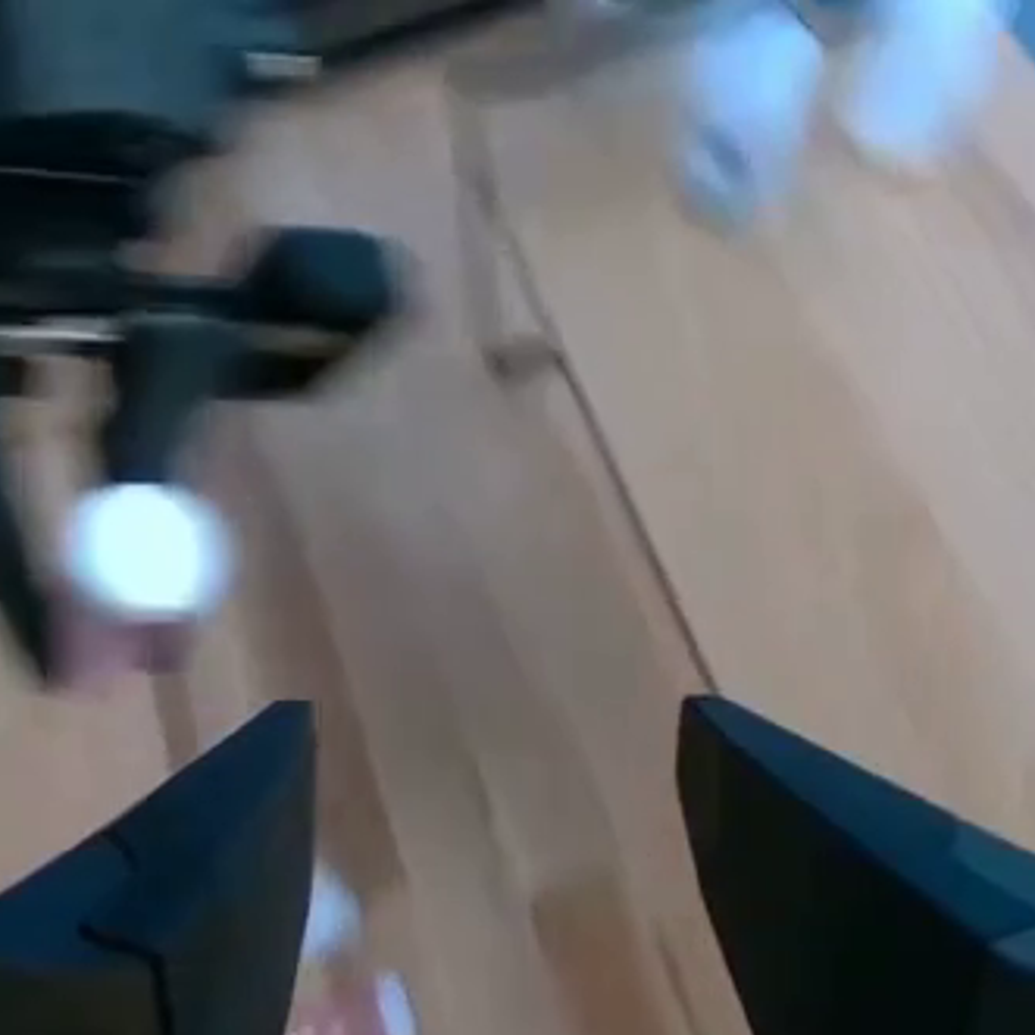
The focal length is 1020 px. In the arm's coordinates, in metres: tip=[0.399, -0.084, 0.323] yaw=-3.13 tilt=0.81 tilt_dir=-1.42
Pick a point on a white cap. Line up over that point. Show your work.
White cap: at (157, 530)
Going straight down, the gripper lands at: (563, 962)
Offset right in the picture ≈ -0.083 m
Offset up in the picture ≈ 0.076 m
Picture right, in the arm's axes = (cos(yaw), sin(yaw)) = (cos(-3.13), sin(-3.13)) = (-1.000, -0.012)
Picture up, in the arm's axes = (-sin(yaw), cos(yaw)) = (0.012, -1.000)
Move = offset right * picture right + offset up * picture up = -0.083 * (-1.000, -0.012) + 0.076 * (0.012, -1.000) = (0.084, -0.075) m
Goal = tip + move = (0.399, -0.084) + (0.084, -0.075) = (0.483, -0.159) m
Length of the move = sqrt(0.084^2 + (-0.075)^2) = 0.113 m
Lined up before the move (within 0.02 m)? 0.113 >= 0.02, so no
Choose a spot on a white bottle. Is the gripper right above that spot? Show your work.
White bottle: at (755, 57)
Going straight down, the gripper lands at: (563, 962)
Offset right in the picture ≈ 0.073 m
Offset up in the picture ≈ 0.233 m
Picture right, in the arm's axes = (cos(yaw), sin(yaw)) = (cos(-3.13), sin(-3.13)) = (-1.000, -0.012)
Picture up, in the arm's axes = (-sin(yaw), cos(yaw)) = (0.012, -1.000)
Move = offset right * picture right + offset up * picture up = 0.073 * (-1.000, -0.012) + 0.233 * (0.012, -1.000) = (-0.070, -0.234) m
Goal = tip + move = (0.399, -0.084) + (-0.070, -0.234) = (0.329, -0.318) m
Length of the move = sqrt((-0.070)^2 + (-0.234)^2) = 0.244 m
Lined up (within 0.02 m)? 0.244 >= 0.02, so no
